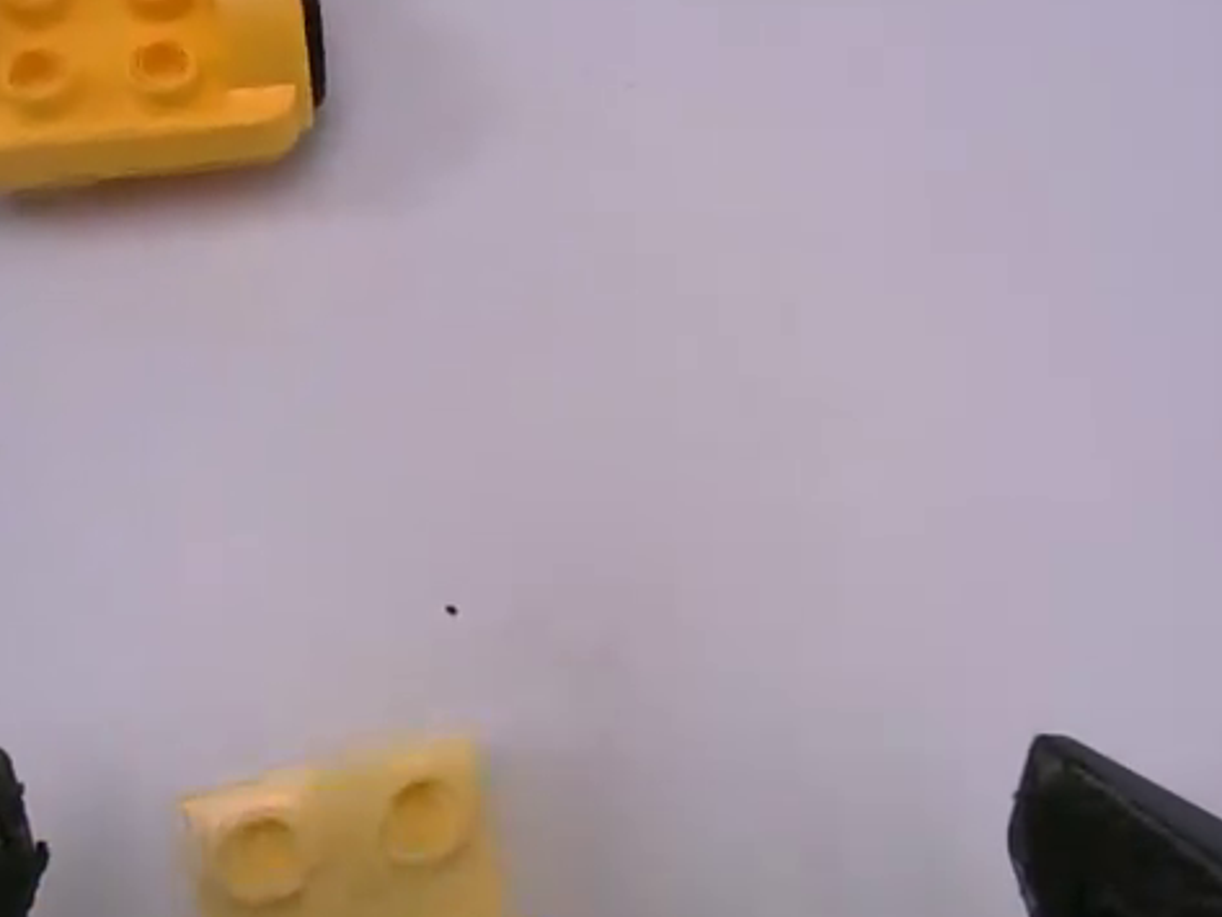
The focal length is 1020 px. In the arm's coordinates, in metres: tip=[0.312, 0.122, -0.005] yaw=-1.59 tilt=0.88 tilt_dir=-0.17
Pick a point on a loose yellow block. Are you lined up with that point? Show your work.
Loose yellow block: at (362, 897)
Spot straight below the gripper: (496, 811)
Gap right in the image ≈ -0.014 m
Gap up in the image ≈ -0.008 m
Image right, in the arm's axes = (cos(yaw), sin(yaw)) = (cos(-1.59), sin(-1.59)) = (-0.019, -1.000)
Image up, in the arm's axes = (-sin(yaw), cos(yaw)) = (1.000, -0.019)
Move = gap right × image right + gap up × image up = -0.014 × (-0.019, -1.000) + (-0.008) × (1.000, -0.019) = (-0.008, 0.014) m
New position = tip + move = (0.312, 0.122) + (-0.008, 0.014) = (0.304, 0.136) m
Length of the move = √((-0.008)² + 0.014²) = 0.016 m
Lined up (within 0.02 m)? 0.016 < 0.02, so yes
